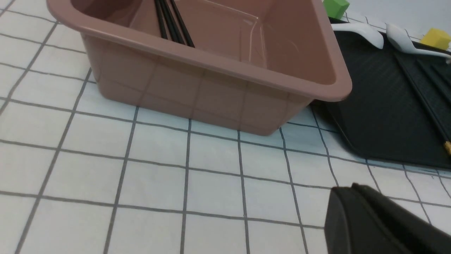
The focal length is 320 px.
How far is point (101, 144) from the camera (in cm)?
24.6
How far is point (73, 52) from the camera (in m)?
0.303
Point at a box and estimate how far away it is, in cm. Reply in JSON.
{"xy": [211, 95], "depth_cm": 25.5}
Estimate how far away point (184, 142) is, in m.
0.273
